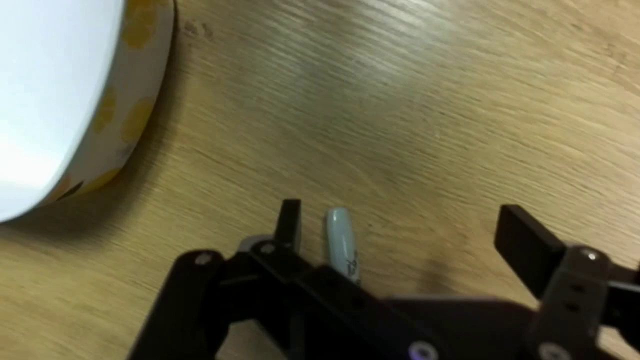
quick check: the surface at (376, 300) or the surface at (161, 75) closer to cam?
Answer:
surface at (376, 300)
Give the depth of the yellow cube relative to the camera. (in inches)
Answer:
no yellow cube in this image
Quick one: depth of the marker (inches)?
Answer:
8.5
